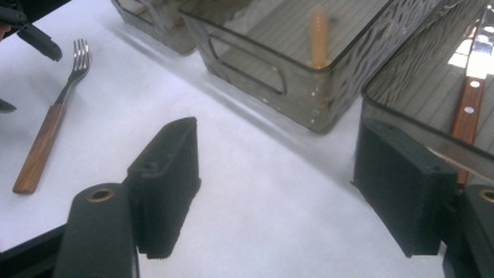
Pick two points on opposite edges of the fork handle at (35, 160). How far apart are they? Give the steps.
Real span ≈ 9.8 cm
Opposite edges: (22, 192), (60, 104)
Span in pixels = sqrt((60 - 22)^2 + (192 - 104)^2) = 96 px
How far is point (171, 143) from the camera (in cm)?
8.1
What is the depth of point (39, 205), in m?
0.254
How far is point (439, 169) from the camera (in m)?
0.068
